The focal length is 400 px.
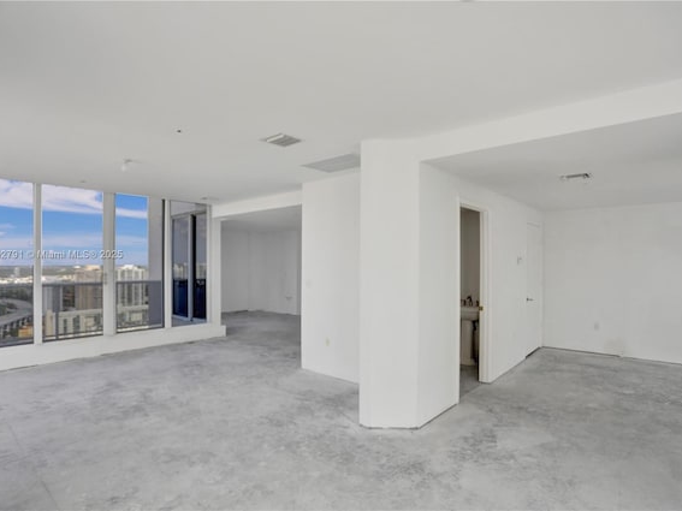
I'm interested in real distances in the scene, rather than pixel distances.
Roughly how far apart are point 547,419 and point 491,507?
1.63m

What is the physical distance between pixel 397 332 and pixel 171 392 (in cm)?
267

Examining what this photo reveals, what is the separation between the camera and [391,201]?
11.5 ft

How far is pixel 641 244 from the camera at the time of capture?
5.84 meters

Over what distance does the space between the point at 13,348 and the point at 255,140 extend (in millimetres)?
4718

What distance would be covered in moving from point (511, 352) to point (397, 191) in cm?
317

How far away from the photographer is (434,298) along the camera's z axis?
12.0 feet

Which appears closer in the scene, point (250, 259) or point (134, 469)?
point (134, 469)

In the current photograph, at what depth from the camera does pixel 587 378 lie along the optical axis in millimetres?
4832

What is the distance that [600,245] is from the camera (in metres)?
6.18

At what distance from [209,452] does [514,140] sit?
326 cm

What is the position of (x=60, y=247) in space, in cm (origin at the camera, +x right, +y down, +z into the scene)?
(-413, -12, 602)

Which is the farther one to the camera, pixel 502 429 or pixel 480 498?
pixel 502 429

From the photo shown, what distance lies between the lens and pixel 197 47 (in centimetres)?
204

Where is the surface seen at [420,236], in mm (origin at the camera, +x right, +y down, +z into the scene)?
(694, -167, 3440)

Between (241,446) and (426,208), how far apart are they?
8.13 ft

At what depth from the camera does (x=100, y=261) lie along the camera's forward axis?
641cm

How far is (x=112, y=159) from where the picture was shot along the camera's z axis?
14.3 ft

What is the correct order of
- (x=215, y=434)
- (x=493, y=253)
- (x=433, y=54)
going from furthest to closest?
(x=493, y=253), (x=215, y=434), (x=433, y=54)

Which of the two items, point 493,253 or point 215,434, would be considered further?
point 493,253

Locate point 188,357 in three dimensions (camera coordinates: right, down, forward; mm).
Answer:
(-2267, 1523, 6016)

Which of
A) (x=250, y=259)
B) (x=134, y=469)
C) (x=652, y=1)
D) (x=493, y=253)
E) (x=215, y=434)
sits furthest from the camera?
(x=250, y=259)

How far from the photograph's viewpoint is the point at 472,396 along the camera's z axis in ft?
13.9
